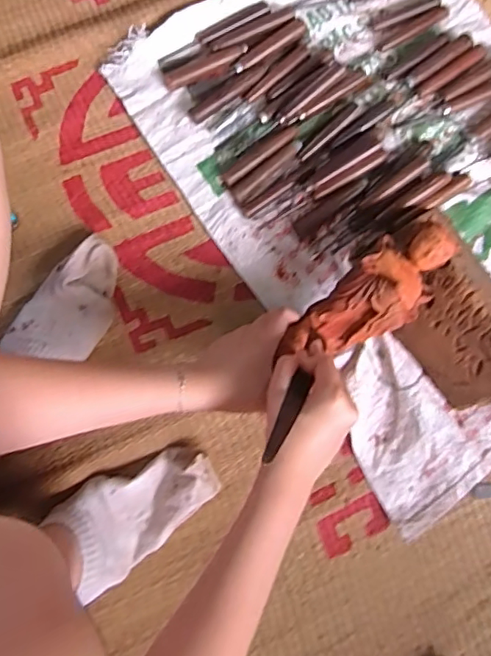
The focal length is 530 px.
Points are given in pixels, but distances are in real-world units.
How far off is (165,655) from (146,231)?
0.41m

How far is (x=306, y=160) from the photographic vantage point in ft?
2.08

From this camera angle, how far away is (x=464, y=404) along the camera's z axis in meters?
0.62

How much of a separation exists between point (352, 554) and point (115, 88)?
616 mm

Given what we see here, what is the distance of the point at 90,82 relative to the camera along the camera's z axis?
2.120ft

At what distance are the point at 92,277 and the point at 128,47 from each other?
0.30 m

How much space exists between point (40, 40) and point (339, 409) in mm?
583

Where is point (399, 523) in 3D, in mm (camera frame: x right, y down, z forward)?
(169, 196, 626)

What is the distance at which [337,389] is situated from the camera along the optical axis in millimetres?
458

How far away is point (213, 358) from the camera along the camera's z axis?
1.758 feet

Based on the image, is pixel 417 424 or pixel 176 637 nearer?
pixel 176 637

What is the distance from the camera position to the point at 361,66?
63.4 centimetres

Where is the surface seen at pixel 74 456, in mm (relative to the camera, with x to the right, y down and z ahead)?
(-186, 127, 637)

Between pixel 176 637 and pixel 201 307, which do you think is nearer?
pixel 176 637

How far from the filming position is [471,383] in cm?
60.5

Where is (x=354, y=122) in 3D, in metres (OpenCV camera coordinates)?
(0.140, -0.267, 0.627)

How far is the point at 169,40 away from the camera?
0.63 meters

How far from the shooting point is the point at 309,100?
2.013ft

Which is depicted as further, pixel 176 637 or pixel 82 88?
pixel 82 88

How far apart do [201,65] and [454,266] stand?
0.40 meters

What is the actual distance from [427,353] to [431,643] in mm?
297
